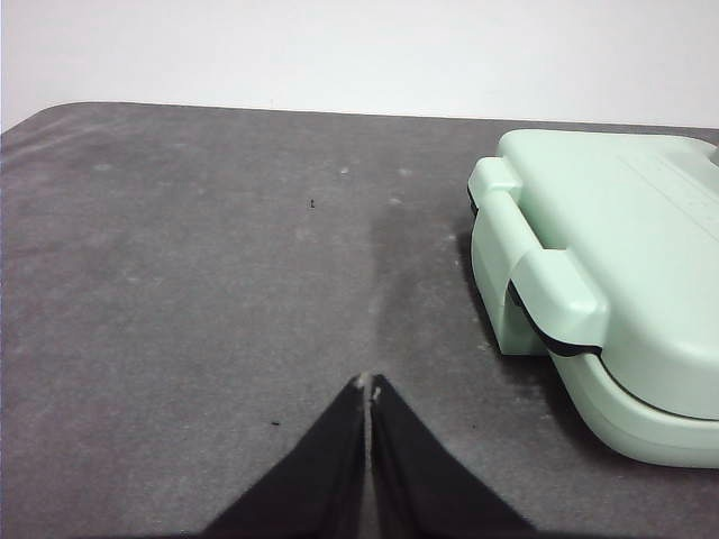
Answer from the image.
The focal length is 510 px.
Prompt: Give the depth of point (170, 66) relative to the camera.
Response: 65.5 centimeters

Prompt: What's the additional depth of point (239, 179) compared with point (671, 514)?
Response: 26.9 centimeters

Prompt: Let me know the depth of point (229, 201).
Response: 45.4 centimeters

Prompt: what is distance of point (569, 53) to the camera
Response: 66.7 centimeters

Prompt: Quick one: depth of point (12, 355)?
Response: 28.4 centimeters

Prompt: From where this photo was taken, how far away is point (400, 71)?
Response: 67.0 centimeters

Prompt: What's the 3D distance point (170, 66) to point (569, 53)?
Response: 51.4 centimeters

